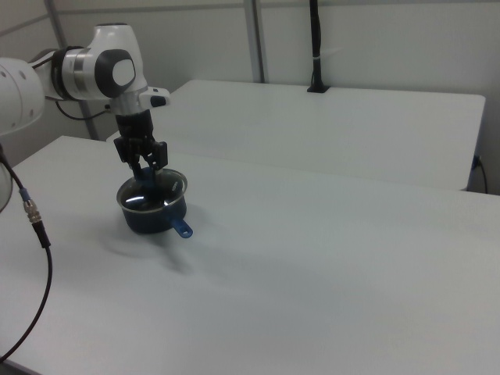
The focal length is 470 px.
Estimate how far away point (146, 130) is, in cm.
104.2
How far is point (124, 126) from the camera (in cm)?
102.8
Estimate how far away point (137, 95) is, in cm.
99.7
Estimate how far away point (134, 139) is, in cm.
106.9
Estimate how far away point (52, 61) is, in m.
0.901
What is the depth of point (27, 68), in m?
0.702
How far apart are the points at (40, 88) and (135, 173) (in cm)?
43.5
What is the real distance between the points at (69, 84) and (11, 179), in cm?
34.0
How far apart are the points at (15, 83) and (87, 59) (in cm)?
23.1
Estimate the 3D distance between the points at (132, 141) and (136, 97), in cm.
12.1
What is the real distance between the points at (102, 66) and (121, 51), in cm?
7.1
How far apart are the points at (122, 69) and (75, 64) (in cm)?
8.5
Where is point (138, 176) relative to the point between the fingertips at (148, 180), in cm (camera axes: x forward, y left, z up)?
1.1, 2.7, 0.8
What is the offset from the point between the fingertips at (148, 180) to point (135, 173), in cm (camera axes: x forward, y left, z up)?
0.0, 3.2, 1.5
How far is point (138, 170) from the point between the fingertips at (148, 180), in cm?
3.5
